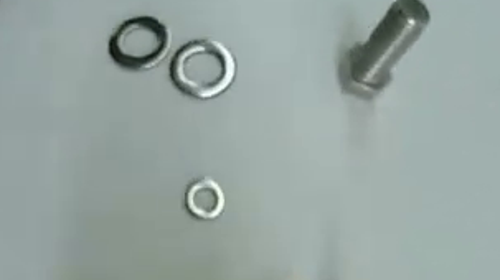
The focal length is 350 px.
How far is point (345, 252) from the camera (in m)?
0.159
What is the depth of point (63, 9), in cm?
19.3
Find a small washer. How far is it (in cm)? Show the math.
Location: (202, 46)
Edge pixels: (172, 69), (235, 69)
Span in pixels = 235 - 172 = 63 px
True span: about 3.3 cm
Distance from the camera = focal length * true span / span in pixels = 350 * 3.3 / 63 = 18.3 cm
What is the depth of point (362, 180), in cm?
17.1
